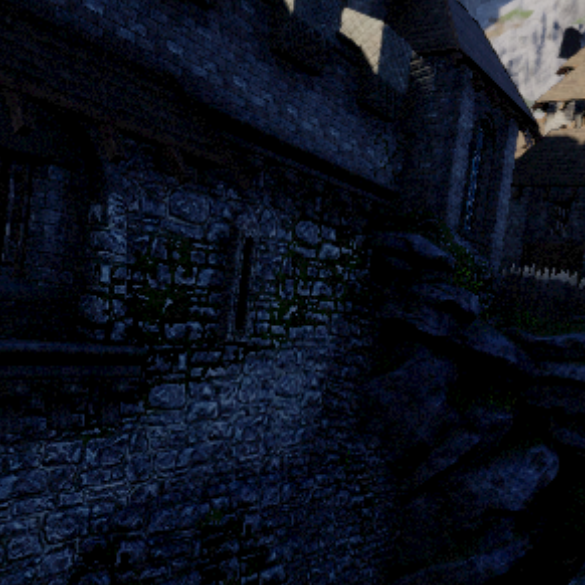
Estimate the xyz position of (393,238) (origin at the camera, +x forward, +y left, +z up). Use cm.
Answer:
(1708, -274, 138)

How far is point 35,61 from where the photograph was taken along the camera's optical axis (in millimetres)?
9216

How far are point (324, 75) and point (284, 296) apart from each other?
4866 mm

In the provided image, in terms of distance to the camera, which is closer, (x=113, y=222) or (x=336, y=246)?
(x=113, y=222)

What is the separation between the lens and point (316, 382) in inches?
625

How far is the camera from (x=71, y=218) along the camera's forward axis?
11.2m

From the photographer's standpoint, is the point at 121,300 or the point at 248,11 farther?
the point at 248,11

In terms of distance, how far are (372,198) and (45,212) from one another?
8.22m

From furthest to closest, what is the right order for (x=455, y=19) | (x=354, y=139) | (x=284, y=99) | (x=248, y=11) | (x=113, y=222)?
(x=455, y=19) > (x=354, y=139) > (x=284, y=99) > (x=248, y=11) > (x=113, y=222)

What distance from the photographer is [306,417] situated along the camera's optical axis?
1567 centimetres

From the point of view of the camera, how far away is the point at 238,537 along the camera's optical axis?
44.2 ft

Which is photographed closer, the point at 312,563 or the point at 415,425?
the point at 312,563

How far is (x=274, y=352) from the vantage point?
1458 centimetres

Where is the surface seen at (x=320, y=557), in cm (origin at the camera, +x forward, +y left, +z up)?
(1566, -75, -673)

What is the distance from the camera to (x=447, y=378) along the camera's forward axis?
61.5 ft

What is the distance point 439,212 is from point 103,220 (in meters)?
11.5

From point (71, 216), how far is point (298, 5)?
5.90 metres

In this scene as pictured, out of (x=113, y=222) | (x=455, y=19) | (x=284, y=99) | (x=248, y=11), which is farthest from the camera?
(x=455, y=19)

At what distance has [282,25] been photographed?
13.0 metres

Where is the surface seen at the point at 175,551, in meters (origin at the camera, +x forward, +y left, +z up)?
(12.23, 2.18, -5.00)

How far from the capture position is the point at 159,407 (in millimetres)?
12255

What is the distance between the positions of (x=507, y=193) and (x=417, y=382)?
360 inches

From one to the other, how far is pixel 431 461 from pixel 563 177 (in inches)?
650
